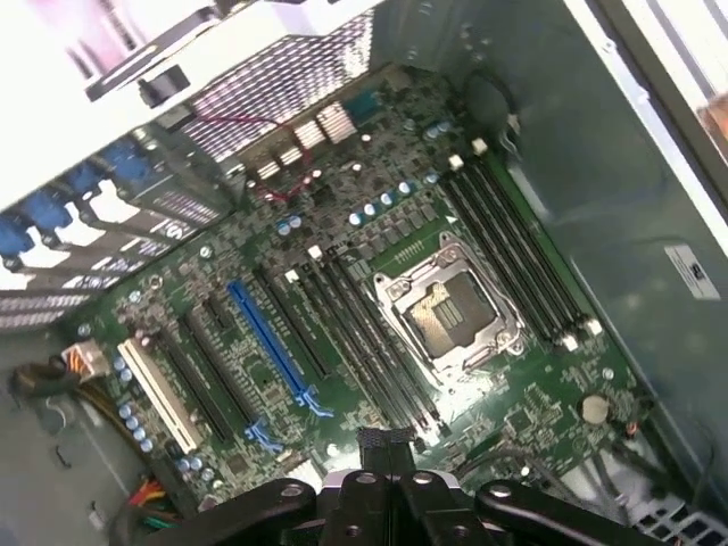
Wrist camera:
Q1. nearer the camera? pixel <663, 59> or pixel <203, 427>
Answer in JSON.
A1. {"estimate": "pixel <663, 59>"}

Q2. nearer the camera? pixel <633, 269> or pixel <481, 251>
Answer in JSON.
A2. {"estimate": "pixel <633, 269>"}

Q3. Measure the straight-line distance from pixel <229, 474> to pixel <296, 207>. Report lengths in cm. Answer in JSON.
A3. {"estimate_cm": 19.4}

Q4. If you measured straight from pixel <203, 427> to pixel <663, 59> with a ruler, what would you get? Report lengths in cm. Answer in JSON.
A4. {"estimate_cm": 32.8}

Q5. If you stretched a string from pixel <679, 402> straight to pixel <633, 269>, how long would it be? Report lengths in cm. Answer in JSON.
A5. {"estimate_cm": 10.7}

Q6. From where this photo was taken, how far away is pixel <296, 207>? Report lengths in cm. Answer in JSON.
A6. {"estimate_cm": 31.7}

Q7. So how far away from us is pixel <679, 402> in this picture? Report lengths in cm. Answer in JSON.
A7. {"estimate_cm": 29.1}

